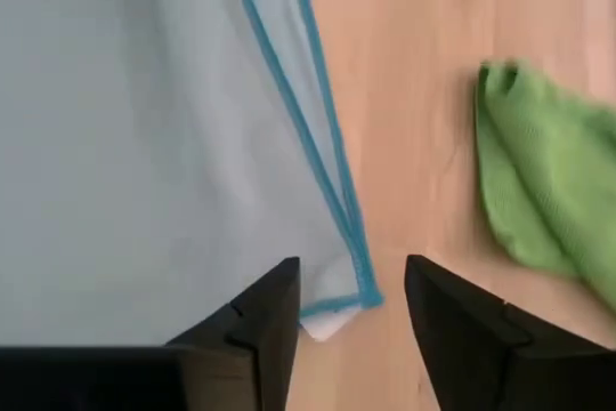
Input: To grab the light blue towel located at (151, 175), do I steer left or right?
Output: left
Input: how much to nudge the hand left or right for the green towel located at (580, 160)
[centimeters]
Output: right: 15.7 centimeters
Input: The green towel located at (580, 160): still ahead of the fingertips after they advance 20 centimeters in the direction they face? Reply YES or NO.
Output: NO
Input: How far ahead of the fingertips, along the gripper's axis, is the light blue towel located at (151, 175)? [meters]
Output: ~0.072 meters
